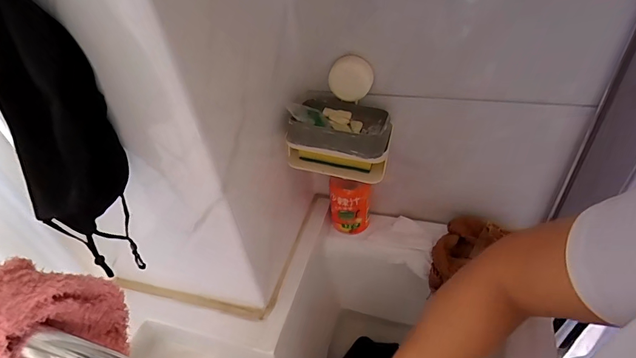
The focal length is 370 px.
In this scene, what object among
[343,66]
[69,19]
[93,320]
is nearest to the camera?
[93,320]

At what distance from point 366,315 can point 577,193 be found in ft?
1.257

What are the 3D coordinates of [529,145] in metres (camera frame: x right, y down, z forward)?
(0.267, -0.043, 0.461)

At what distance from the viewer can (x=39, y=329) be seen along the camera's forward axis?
212 mm

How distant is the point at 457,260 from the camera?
51.6 centimetres

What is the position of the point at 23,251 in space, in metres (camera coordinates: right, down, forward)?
(-0.343, 0.085, 0.427)

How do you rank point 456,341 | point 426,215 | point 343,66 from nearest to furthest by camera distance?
point 456,341 → point 343,66 → point 426,215

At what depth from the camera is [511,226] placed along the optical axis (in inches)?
21.40

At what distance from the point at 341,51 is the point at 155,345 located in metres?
0.458

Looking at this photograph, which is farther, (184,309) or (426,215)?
(426,215)

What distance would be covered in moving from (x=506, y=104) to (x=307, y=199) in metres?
0.312

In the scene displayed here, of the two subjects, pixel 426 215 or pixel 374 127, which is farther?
pixel 426 215

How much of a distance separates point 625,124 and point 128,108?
0.532m

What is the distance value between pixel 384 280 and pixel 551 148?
309 mm

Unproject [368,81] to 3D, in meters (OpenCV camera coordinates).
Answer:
(0.063, -0.121, 0.451)

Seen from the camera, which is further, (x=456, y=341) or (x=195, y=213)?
(x=195, y=213)

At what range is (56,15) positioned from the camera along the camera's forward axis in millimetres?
271

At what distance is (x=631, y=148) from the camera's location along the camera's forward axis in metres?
0.439

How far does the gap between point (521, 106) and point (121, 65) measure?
41.8 centimetres

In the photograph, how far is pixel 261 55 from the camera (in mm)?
482

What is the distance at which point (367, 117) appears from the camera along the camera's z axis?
47.3 cm

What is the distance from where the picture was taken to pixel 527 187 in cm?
50.3

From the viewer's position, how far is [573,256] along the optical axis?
0.960 feet
